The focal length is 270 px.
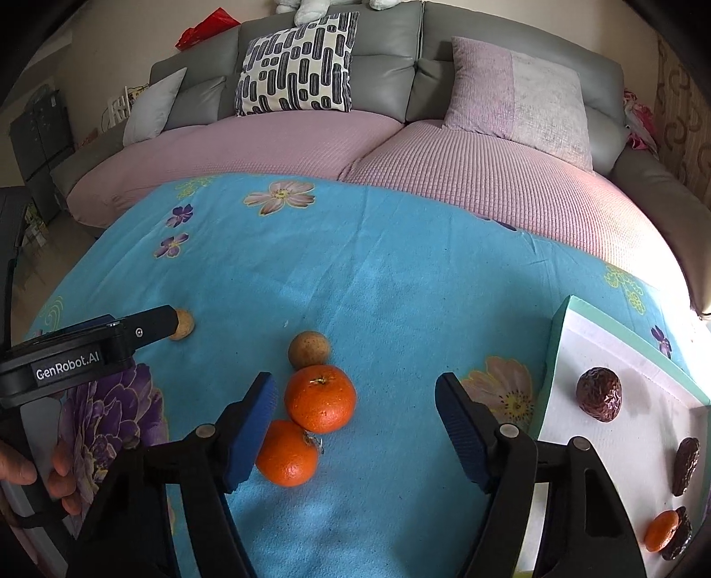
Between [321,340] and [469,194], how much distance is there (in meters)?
0.29

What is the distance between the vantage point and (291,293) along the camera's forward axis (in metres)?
0.21

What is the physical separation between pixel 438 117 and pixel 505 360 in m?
0.79

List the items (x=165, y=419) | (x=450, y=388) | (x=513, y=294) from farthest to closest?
1. (x=513, y=294)
2. (x=165, y=419)
3. (x=450, y=388)

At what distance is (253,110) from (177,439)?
859 mm

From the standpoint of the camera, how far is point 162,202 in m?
0.31

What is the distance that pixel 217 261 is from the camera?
231 mm

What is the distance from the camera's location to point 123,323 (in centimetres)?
10.4

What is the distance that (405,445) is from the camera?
0.14 metres

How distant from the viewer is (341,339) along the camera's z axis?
7.19 inches

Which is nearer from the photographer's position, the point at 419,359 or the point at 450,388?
the point at 450,388

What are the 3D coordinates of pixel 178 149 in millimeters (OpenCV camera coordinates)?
(-473, -421, 531)

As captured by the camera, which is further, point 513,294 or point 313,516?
point 513,294

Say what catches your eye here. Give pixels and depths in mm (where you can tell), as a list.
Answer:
- small brown fruit (308, 349): 159 mm
- curved sofa (312, 146): 440 mm
- small orange fruit (663, 528)
- white tray (560, 337): 140 mm
- blue flowered cloth (400, 288): 208 mm

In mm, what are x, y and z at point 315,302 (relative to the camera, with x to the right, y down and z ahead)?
(-29, -2, 201)

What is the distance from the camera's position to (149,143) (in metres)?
0.73

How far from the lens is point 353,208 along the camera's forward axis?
10.83 inches

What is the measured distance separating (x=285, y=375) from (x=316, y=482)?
0.07 m
